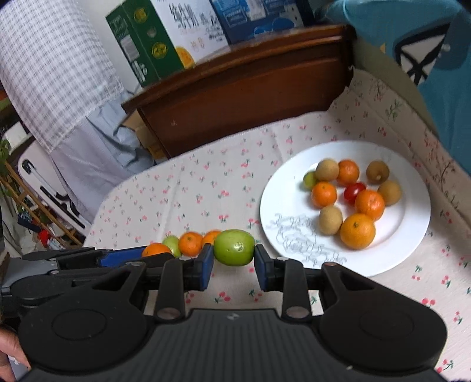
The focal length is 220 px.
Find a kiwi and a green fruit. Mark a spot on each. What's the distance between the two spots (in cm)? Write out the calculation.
Kiwi: pixel (378, 170), depth ≈ 20.8 cm
Green fruit: pixel (234, 246), depth ≈ 13.9 cm
Offset across the image ≈ 17.6 cm
Depth offset = 20.8 - 13.9 = 6.9 cm
Distance = sqrt(offset across the image^2 + depth offset^2) = sqrt(17.6^2 + 6.9^2) = 18.9 cm
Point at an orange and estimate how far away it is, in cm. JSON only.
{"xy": [357, 230], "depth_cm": 17.0}
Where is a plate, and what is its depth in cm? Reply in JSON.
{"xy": [288, 217], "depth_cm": 24.0}
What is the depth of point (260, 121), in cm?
42.2
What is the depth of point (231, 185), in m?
0.33
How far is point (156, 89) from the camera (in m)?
0.38
